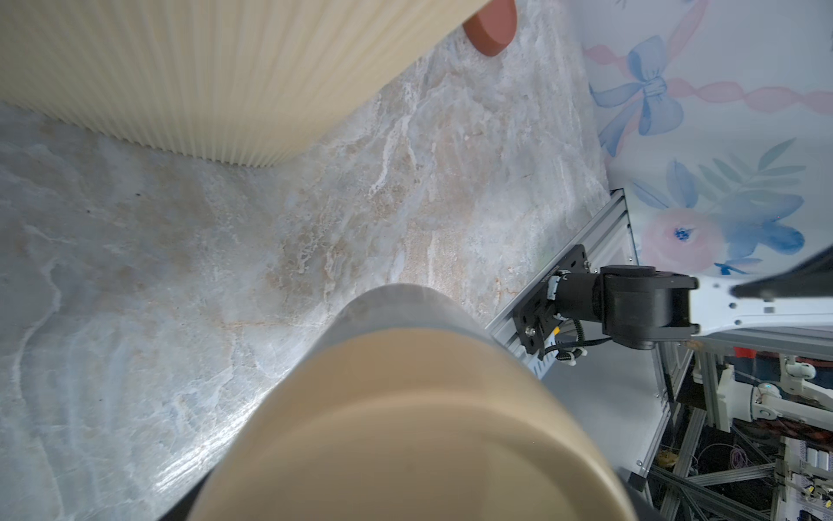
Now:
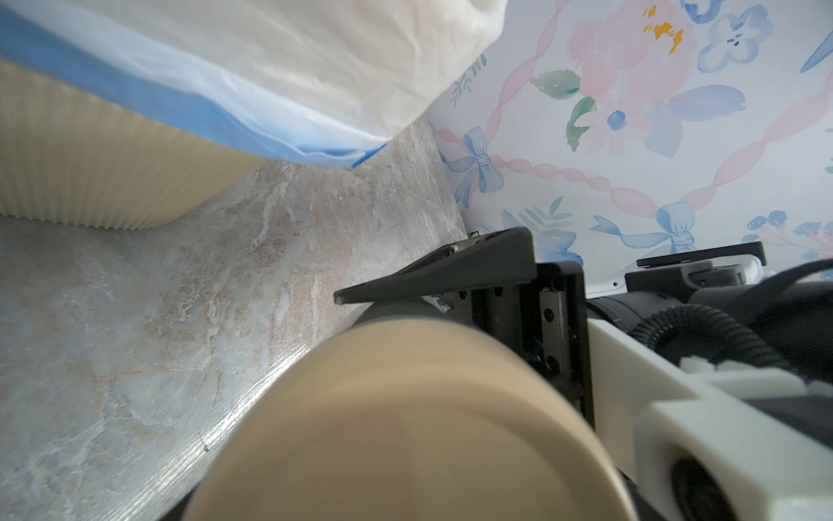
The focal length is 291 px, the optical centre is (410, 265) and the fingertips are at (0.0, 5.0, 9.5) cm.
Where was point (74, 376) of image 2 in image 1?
[206, 321]
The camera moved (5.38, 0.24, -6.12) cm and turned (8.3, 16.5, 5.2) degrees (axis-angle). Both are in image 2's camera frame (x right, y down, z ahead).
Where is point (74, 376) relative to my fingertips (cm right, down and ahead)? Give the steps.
Same point in image 1: (206, 321)
Lens distortion: small, but non-square pixels can throw off triangulation
Depth by eye ≈ 20.6 cm
Right of the camera ≈ -23.9 cm
Down from the camera ≈ 7.3 cm
From the fingertips = (right, down, depth) - fingertips = (-23.9, 7.3, 20.6) - (0.0, 5.0, 9.5) = (-23.9, 2.3, 11.1) cm
If I closed now, would that point be between the fingertips? no
